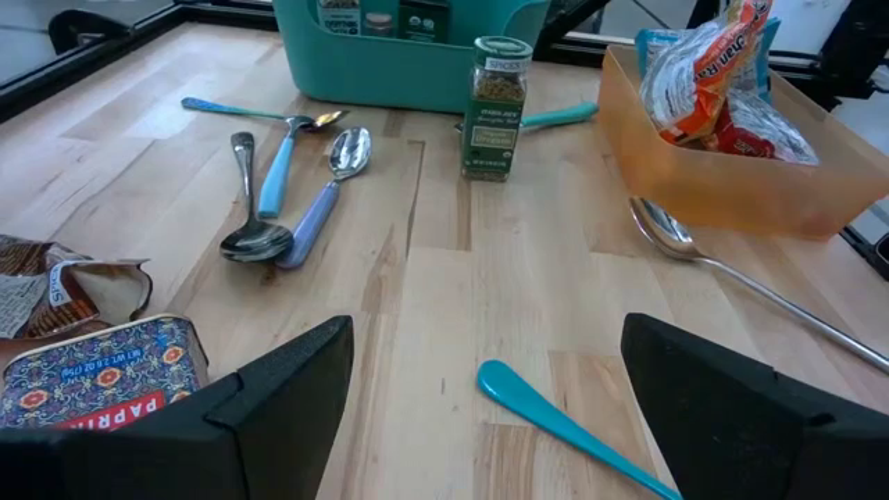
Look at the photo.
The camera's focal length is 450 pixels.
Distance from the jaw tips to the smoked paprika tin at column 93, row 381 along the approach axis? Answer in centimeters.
Around 4.7 cm.
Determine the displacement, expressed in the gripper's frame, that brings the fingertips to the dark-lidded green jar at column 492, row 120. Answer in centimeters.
2.3 cm to the right, 3.4 cm up, 27.3 cm forward.
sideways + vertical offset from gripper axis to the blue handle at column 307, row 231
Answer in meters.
0.107 m to the left, 0.034 m down.
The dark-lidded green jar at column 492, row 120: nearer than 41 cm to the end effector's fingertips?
Yes.
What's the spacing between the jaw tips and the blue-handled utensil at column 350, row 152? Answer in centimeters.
Around 30.4 cm.
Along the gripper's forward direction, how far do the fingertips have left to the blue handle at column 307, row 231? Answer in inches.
Around 7.7 in.
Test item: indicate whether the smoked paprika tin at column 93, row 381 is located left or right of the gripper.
Left.
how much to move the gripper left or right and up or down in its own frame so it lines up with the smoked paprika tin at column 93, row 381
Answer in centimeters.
14.6 cm to the left, 4.8 cm down.
